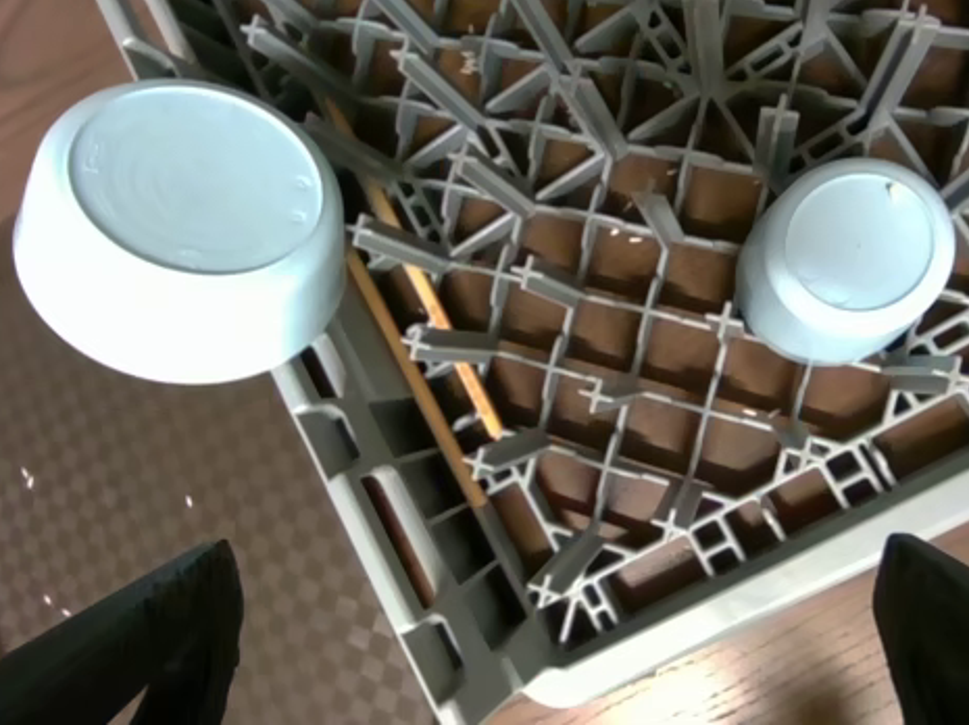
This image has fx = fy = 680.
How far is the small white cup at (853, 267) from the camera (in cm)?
21.0
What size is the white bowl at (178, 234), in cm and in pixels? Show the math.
Real size ≈ 11.1 cm
Edge pixels: (178, 82), (178, 382)
Size in pixels = 382 − 82 = 300 px
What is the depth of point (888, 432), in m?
0.30
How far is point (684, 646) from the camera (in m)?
0.30
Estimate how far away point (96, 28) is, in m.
0.43
